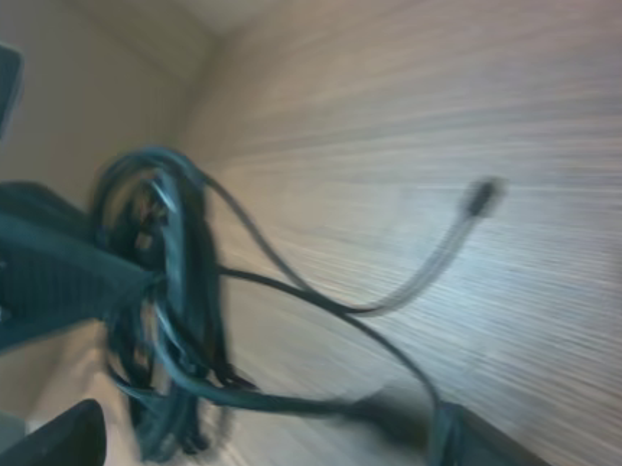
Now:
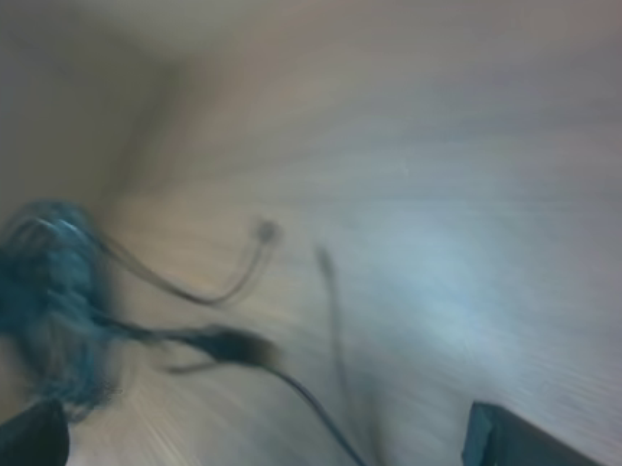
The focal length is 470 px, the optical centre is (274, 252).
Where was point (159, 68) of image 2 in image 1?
[222, 42]
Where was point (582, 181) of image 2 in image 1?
out of view
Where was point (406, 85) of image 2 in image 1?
[551, 68]
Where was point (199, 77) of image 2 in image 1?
[272, 52]
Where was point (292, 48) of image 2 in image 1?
[391, 24]
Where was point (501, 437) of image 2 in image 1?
on the gripper
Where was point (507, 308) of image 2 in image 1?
out of view
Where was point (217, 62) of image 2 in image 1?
[294, 38]
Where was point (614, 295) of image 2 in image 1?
out of view
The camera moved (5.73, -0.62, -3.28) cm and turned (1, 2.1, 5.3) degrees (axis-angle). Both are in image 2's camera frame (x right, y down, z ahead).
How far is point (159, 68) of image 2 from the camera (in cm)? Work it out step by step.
Match in image 1: (222, 42)
Lens distortion: small
Corrected for the turn = (222, 42) rotated by (-1, -2.1, -5.3) degrees = (186, 57)
Disparity in x = 186 - 159 = 27 px
Pixels from centre = 186 - 274 = -88 px
Depth = (focal length * move right - pixels from centre * move ahead) / disparity = (470 * 5.73 - (-88) * (-3.28)) / 27 = (2693.1 - 288.64) / 27 = 2404.46 / 27 = 89.1 cm
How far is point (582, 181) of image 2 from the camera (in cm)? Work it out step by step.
Match in image 1: out of view, so can't triangulate
Estimated depth ≈ 21.3 cm
